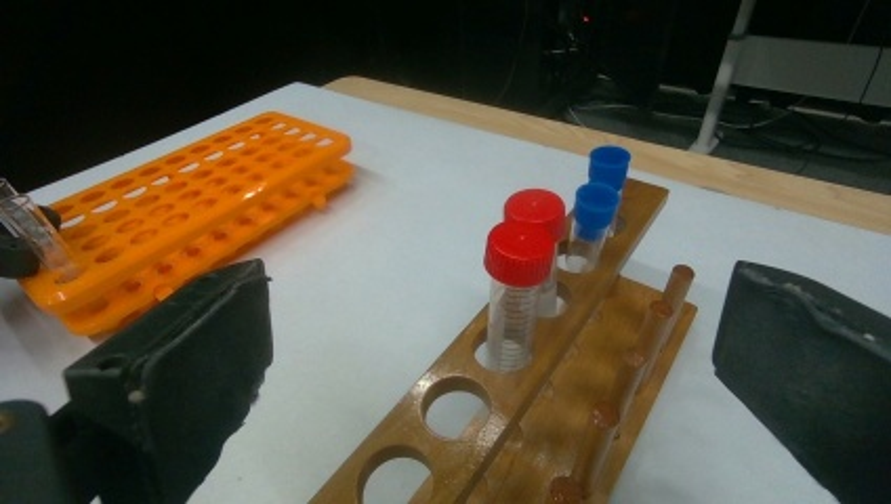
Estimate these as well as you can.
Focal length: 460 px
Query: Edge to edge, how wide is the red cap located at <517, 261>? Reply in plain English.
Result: roughly 0.019 metres
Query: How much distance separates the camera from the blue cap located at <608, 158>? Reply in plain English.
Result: 0.189 metres.
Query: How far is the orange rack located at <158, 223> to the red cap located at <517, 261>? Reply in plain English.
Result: That's roughly 0.284 metres.
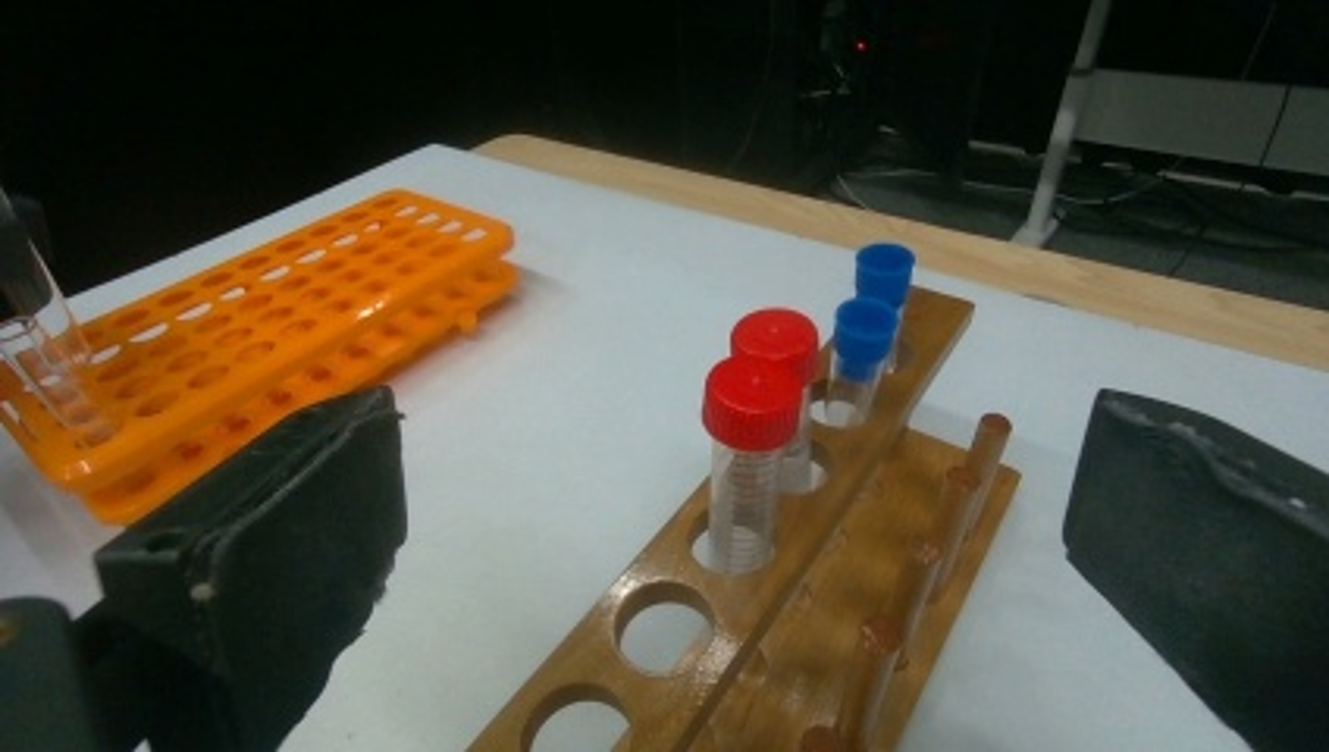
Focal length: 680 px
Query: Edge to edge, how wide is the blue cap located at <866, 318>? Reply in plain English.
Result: roughly 0.014 metres
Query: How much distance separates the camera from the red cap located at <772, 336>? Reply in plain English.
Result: 0.159 metres.
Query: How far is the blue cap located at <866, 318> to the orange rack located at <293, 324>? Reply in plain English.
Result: That's roughly 0.286 metres.
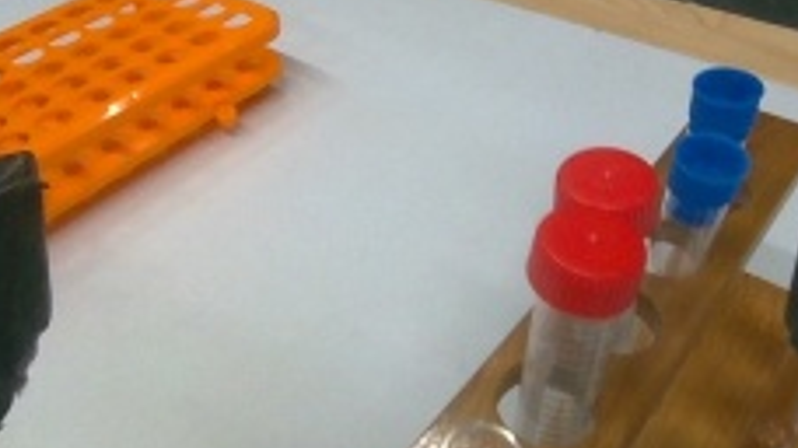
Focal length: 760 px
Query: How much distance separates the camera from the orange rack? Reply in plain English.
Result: 0.374 metres.
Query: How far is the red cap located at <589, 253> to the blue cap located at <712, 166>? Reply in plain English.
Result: That's roughly 0.055 metres.
